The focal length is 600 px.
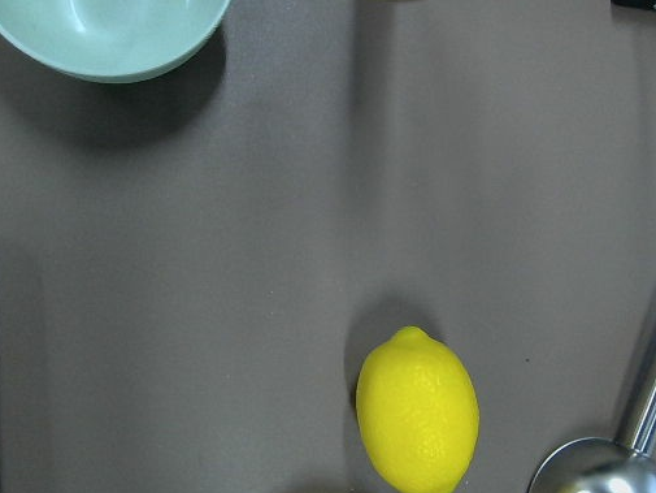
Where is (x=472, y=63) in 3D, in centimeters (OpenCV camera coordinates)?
(9.2, -11.8, 39.0)

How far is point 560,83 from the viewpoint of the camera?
401 millimetres

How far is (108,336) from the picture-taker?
1.098ft

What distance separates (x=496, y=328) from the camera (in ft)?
1.24

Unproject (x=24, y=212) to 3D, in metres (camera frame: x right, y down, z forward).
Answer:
(-0.171, -0.019, 0.331)

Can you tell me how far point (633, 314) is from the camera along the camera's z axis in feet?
1.30

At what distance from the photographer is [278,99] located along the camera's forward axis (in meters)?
0.36

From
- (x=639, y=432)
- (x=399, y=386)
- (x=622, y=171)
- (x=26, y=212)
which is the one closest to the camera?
(x=399, y=386)

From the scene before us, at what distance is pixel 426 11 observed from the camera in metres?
0.39

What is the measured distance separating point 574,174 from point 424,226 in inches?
4.29

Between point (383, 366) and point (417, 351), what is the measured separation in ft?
0.06

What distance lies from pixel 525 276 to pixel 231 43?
0.763ft

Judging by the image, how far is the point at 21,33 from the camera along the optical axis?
0.30m

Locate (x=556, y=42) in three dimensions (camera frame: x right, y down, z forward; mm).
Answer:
(151, -135, 403)

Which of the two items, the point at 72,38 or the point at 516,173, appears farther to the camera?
the point at 516,173

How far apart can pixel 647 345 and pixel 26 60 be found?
0.42 m

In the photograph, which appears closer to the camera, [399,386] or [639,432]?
[399,386]

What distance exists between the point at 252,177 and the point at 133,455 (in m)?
0.17

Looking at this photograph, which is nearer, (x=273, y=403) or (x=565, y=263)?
(x=273, y=403)

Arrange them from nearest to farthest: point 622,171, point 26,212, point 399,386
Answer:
point 399,386, point 26,212, point 622,171

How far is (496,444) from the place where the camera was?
373 millimetres

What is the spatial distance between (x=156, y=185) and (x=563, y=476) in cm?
29.8

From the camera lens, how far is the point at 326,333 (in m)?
0.36
